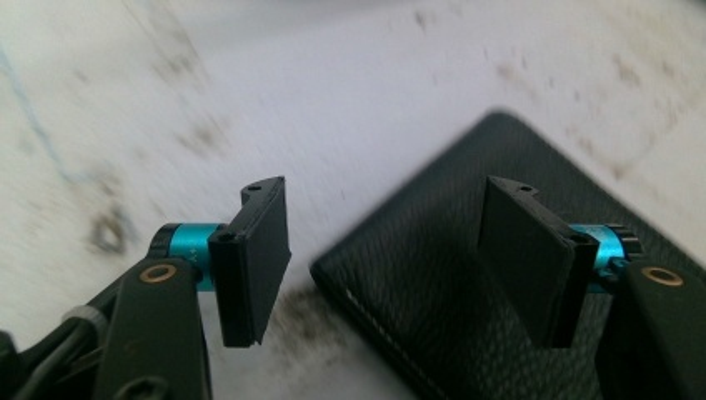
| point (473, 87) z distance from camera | 7 inches. |
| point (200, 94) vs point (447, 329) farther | Point (200, 94). |
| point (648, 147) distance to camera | 7 inches. |
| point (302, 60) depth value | 6 inches. |
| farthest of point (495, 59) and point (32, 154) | Point (495, 59). |
